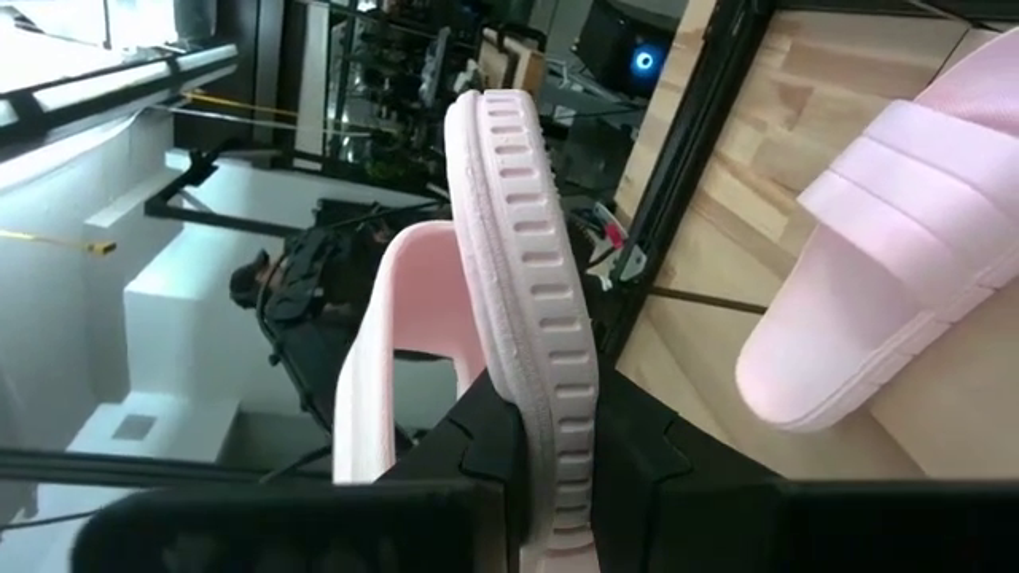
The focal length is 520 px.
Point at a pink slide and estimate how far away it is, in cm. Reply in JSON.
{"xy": [911, 252], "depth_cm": 24.0}
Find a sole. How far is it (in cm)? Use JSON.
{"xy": [532, 319], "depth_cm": 8.8}
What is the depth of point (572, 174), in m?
2.892
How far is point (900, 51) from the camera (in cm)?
36.4
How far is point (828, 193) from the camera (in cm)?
28.1
